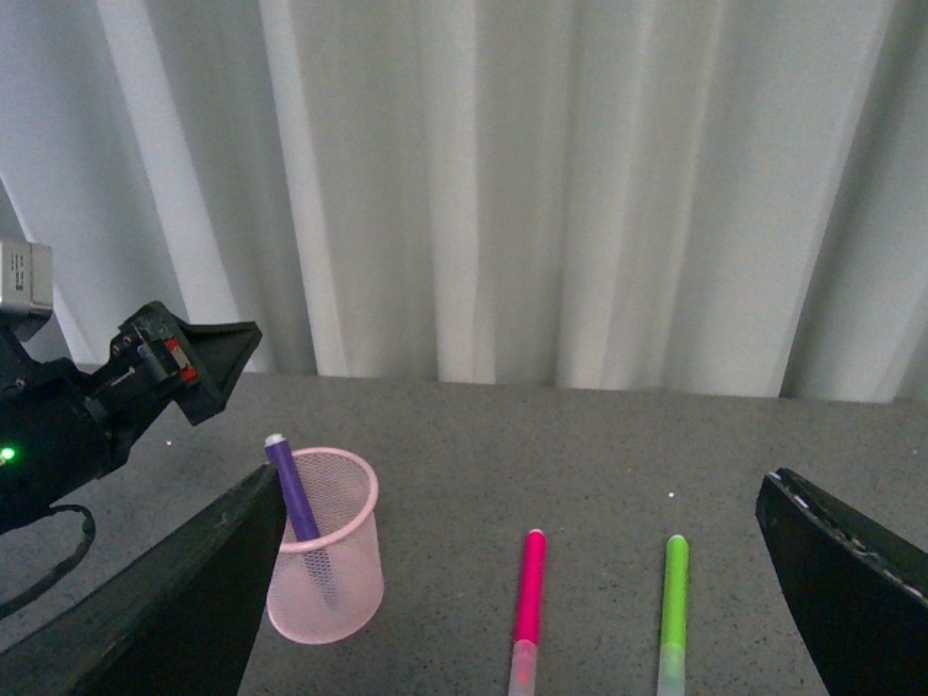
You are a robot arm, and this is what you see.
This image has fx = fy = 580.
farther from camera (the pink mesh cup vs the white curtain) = The white curtain.
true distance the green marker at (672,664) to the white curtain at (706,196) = 41.7 centimeters.
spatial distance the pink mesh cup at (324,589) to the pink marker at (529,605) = 13.9 centimeters.
